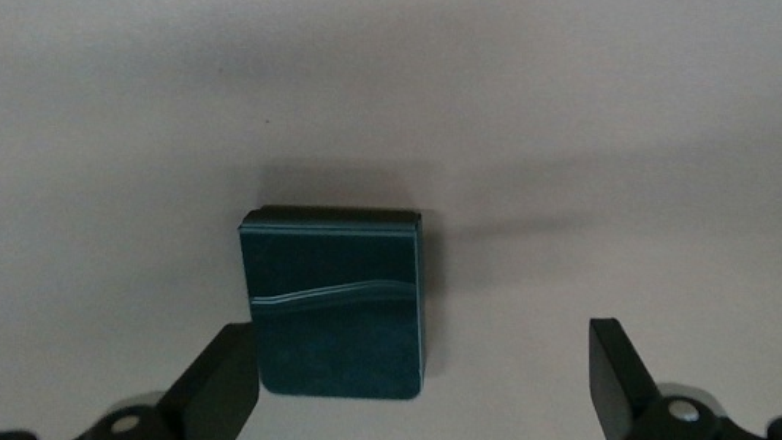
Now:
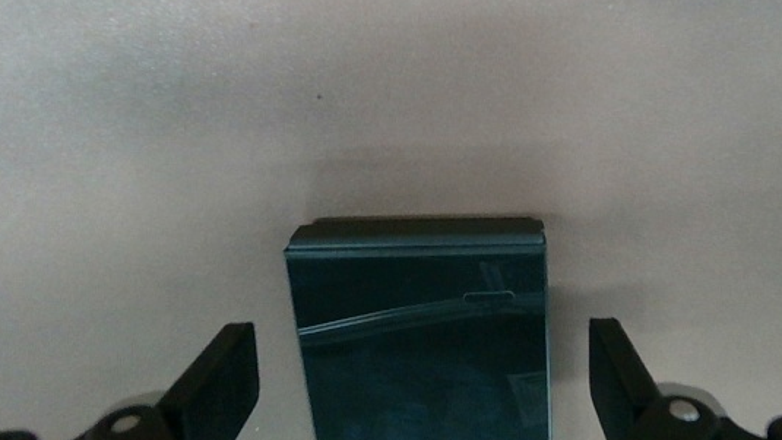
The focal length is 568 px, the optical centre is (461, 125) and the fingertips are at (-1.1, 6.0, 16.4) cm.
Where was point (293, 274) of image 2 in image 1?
[246, 248]
